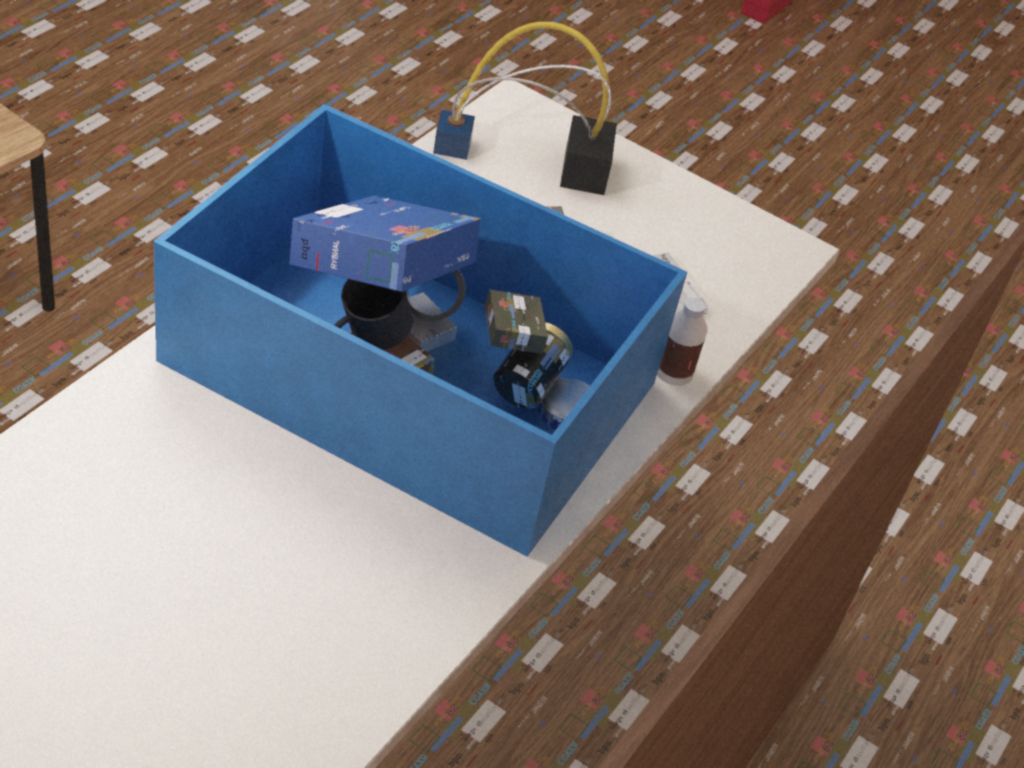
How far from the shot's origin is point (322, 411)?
2.090m

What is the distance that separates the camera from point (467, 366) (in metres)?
2.289

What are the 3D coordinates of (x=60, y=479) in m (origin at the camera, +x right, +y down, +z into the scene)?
(-0.584, 0.123, 2.035)

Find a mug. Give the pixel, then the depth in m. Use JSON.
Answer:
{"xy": [376, 314], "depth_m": 2.202}

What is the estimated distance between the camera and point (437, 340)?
229.6 cm

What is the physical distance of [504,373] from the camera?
2174 mm

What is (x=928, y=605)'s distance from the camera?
3255 mm

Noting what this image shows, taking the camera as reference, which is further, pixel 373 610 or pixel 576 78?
pixel 576 78

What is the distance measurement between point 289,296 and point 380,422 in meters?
0.380

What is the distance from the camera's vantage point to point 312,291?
235.4 cm

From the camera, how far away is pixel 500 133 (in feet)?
8.898

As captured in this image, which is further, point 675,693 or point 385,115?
point 385,115

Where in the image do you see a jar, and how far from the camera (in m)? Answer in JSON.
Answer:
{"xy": [533, 370], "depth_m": 2.171}

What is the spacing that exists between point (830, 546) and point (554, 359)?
1.547ft

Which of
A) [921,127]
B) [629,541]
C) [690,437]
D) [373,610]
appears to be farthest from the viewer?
[921,127]

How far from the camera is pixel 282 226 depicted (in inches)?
92.86

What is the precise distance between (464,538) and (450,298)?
465 mm

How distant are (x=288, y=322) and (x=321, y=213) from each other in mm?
193

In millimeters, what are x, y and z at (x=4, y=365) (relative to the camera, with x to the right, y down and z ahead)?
(-1079, -39, 3348)
